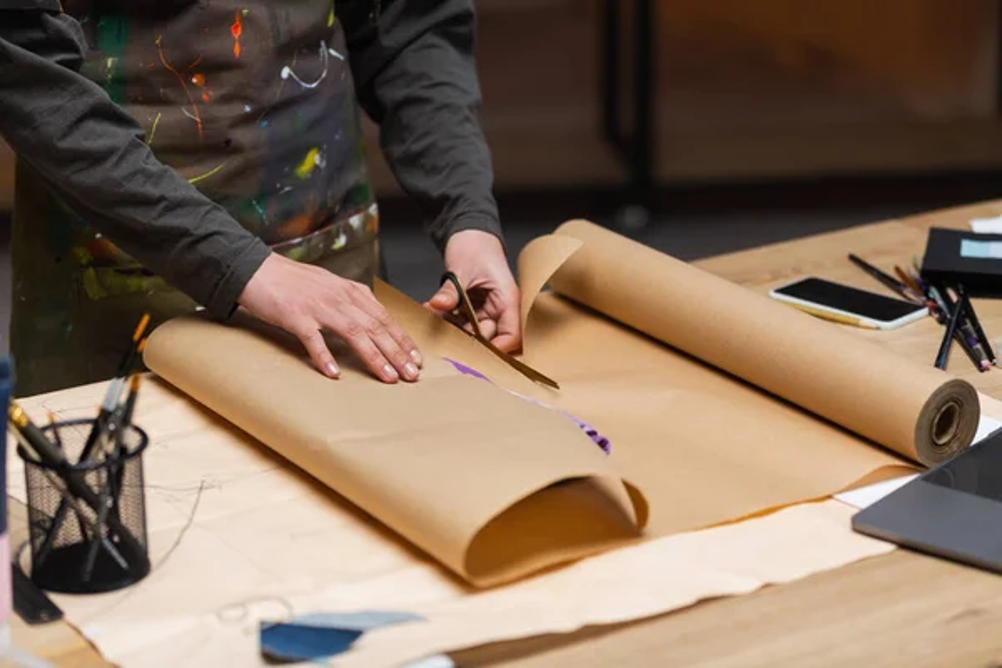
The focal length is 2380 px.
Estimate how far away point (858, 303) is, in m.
2.224
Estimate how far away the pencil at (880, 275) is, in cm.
232.1
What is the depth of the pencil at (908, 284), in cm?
229.8
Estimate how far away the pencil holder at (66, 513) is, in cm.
166.4
